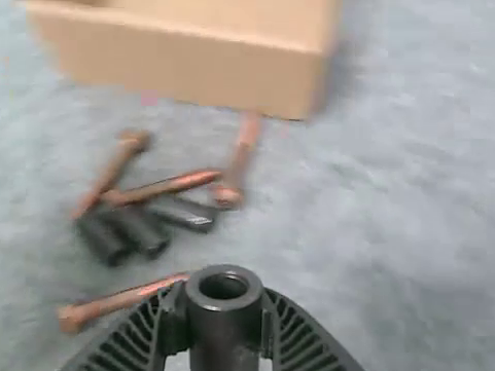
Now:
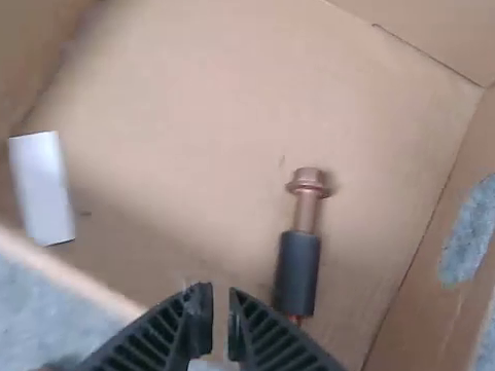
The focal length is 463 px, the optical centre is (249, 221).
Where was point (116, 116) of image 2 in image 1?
[139, 16]
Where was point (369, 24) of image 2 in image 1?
out of view
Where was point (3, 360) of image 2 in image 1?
[109, 141]
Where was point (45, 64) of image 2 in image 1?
out of view
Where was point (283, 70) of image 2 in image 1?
out of view
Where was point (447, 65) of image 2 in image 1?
out of view
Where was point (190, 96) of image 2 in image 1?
out of view
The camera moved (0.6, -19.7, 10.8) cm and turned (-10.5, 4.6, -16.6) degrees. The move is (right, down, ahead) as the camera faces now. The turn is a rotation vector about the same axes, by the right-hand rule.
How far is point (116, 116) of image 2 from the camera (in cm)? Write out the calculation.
Same point in image 1: (139, 16)
Lens distortion: small
Without the rotation = (139, 16) rotated by (10.5, -4.6, 16.6) degrees = (170, -133)
Disparity in y = -133 − 116 = -249 px
Pixels from centre = -133 − 221 = -354 px
Depth = (focal length × move down − pixels from centre × move ahead) / disparity = (463 × (-19.7) − (-354) × 10.8) / (-249) = (-9121.1 − (-3823.2)) / (-249) = -5297.9 / (-249) = 21.3 cm
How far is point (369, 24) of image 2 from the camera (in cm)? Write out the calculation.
Same point in image 1: out of view, so can't triangulate
Estimated depth ≈ 24.1 cm
